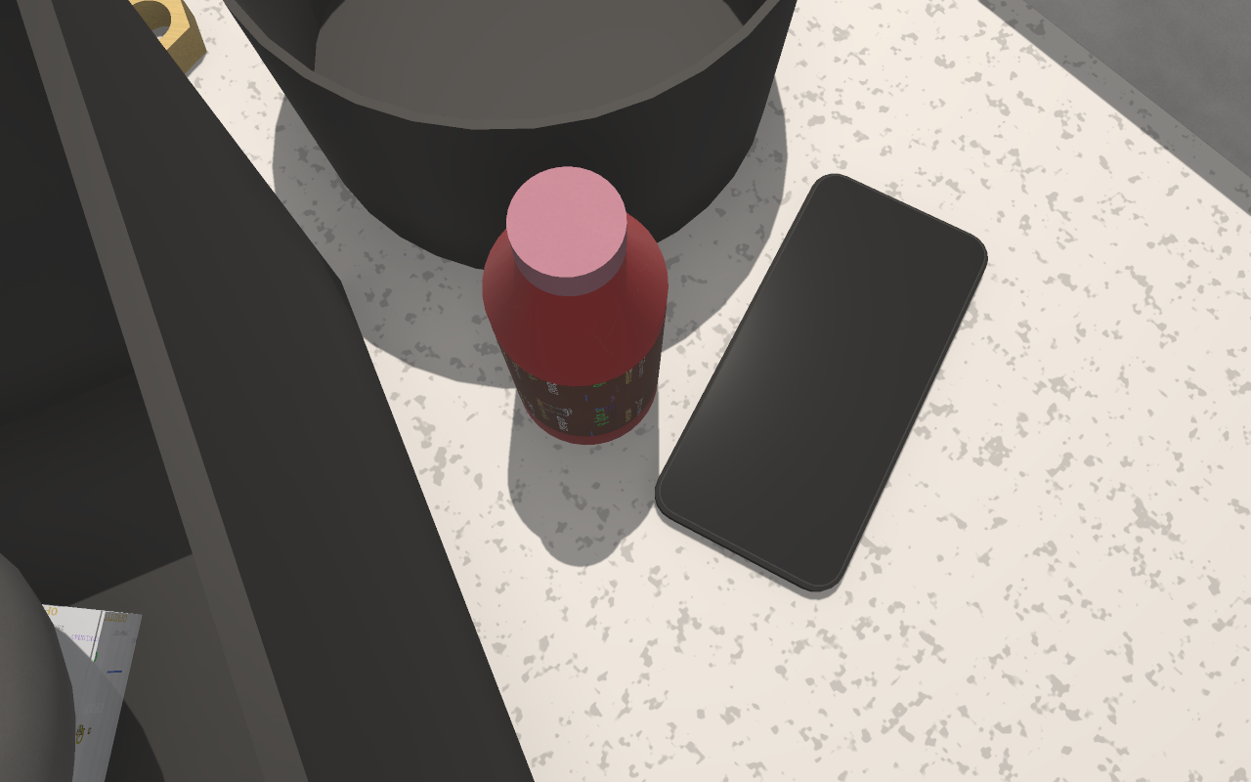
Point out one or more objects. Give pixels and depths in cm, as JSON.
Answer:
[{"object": "bottle", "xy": [578, 306], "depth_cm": 25.7}]

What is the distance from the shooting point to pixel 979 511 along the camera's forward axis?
1.184ft

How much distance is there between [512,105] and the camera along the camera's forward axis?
1.318ft

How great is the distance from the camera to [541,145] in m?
0.284

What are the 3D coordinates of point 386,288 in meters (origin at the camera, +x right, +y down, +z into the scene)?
(-0.094, -0.040, 0.385)

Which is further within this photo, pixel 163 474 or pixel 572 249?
pixel 163 474

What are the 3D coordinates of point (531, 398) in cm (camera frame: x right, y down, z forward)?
(-3.1, 0.2, 32.5)

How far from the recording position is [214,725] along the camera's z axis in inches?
13.32

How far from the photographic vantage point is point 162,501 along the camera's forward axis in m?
0.359

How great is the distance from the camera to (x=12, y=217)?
26.3cm

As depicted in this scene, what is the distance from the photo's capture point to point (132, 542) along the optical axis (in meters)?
0.355

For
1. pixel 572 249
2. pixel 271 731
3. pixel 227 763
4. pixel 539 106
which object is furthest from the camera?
pixel 539 106

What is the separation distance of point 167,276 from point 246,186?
0.381 ft

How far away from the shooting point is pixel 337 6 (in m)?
0.414

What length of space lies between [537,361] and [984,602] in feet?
0.634

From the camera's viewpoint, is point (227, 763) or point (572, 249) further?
point (227, 763)

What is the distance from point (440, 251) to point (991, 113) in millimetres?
234

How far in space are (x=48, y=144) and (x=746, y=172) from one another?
24.9cm
